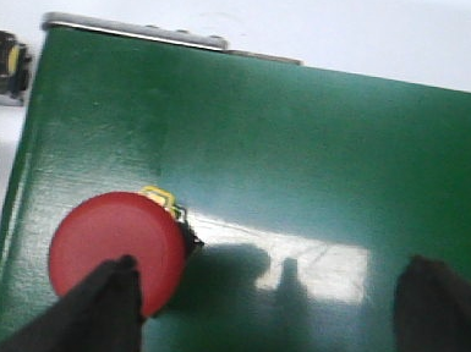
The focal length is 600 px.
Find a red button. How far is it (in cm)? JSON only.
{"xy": [114, 225], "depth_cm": 16.3}
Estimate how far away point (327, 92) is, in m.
0.257
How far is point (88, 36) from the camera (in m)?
0.254
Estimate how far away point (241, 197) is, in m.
0.248
